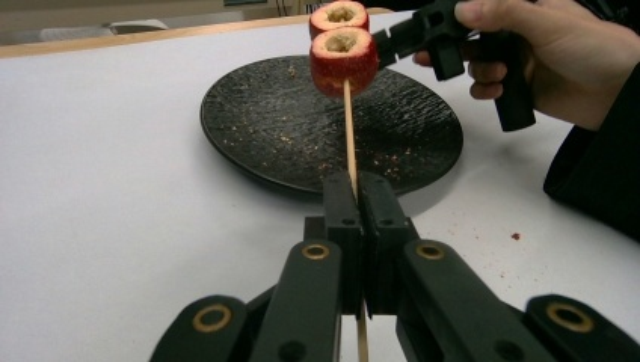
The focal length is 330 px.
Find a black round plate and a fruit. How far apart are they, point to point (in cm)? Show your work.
Black round plate: at (272, 121), depth ≈ 26.7 cm
Fruit: at (343, 55), depth ≈ 16.5 cm
Difference across the image ≈ 5.3 cm
Depth difference = 26.7 - 16.5 = 10.2 cm
Straight-line distance = √(difference across the image² + depth difference²) = √(5.3² + 10.2²) = 11.5 cm
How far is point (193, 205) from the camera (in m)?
0.205
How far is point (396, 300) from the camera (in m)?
0.079
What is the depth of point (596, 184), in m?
0.215
